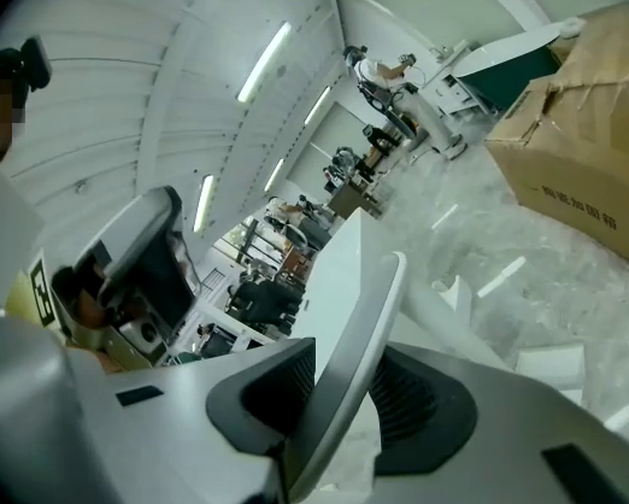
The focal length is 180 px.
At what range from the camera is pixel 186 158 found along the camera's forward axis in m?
2.25

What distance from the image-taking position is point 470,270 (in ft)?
2.60

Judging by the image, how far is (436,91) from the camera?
1.66m

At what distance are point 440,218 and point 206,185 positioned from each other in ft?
10.46

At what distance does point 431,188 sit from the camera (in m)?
1.62

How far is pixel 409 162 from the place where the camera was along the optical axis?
2.73 m

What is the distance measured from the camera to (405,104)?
4.632ft

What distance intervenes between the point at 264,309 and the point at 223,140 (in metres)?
2.88

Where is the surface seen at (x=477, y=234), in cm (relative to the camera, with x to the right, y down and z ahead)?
(98.9, -10.8, 84.8)

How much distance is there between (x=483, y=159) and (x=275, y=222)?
2.68 metres

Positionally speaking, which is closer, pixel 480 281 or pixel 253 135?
pixel 480 281

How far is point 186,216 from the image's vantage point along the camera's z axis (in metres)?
3.16

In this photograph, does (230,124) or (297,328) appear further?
(230,124)

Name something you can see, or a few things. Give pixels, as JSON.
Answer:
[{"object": "upright handle", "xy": [358, 340]}]

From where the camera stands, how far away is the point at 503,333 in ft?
1.56

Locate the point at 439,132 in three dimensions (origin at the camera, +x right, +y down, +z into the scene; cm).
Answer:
(132.3, -133.5, 149.1)

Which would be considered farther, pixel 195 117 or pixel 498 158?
pixel 195 117

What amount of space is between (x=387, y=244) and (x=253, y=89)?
10.452ft
